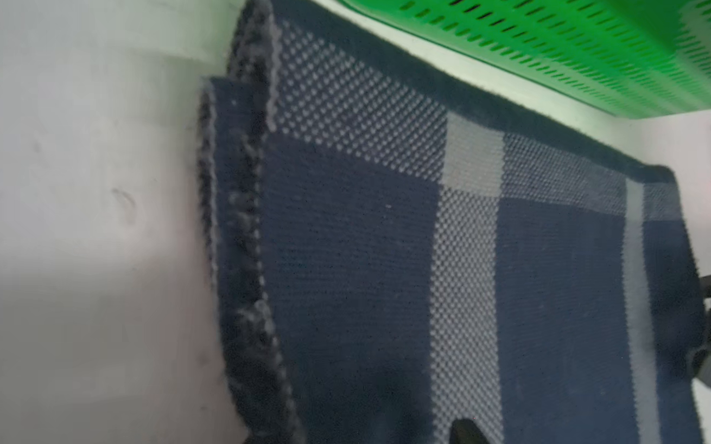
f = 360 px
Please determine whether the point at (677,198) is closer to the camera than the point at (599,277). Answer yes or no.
No

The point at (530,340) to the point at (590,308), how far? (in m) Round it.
Roughly 0.05m

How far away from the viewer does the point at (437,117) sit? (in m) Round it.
Roughly 0.11m

